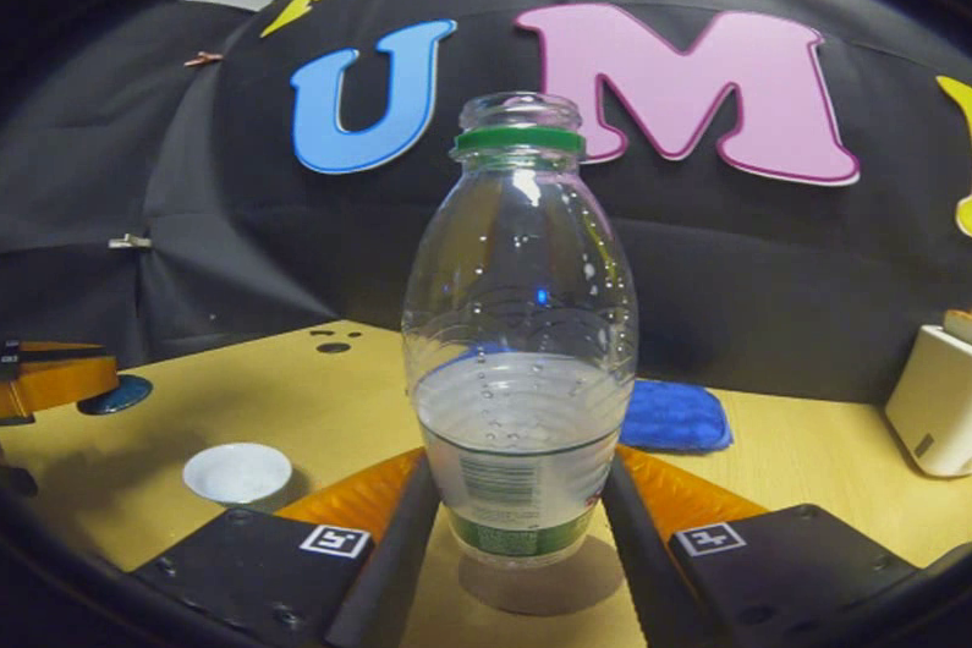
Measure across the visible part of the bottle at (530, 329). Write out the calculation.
Actual span ≈ 6.1 cm
Opposite edges: (403, 336), (637, 324)
Span in pixels = √((637 - 403)² + (336 - 324)²) = 234 px
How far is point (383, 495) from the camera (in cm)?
10.8
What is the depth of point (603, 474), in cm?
12.0
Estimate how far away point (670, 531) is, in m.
0.09
